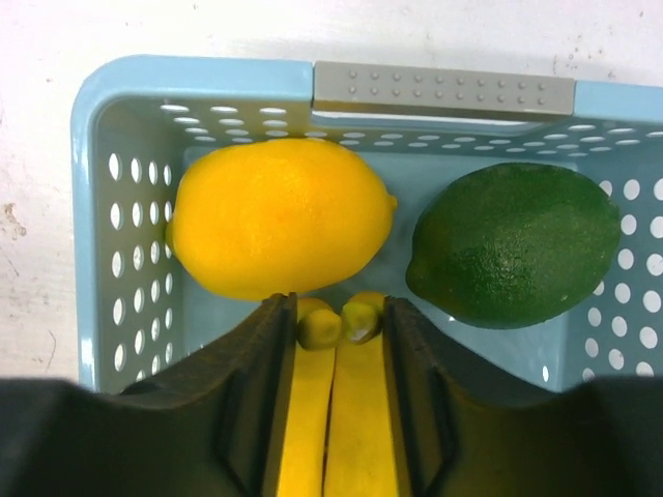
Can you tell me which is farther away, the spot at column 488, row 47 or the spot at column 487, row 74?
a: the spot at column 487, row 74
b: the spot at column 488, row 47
b
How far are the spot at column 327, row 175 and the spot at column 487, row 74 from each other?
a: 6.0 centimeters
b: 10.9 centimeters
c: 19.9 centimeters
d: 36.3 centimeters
a
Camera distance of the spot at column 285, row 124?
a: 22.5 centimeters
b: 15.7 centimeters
b
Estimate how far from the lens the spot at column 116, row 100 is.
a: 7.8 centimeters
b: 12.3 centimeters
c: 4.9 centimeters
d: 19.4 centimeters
b
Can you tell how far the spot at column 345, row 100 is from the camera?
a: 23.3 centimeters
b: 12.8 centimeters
b
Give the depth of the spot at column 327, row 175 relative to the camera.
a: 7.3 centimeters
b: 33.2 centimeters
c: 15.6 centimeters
c
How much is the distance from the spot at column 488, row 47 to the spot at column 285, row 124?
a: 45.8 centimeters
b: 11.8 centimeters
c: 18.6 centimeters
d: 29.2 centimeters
b
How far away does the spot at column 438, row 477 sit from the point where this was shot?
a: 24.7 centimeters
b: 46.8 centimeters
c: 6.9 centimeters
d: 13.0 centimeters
c
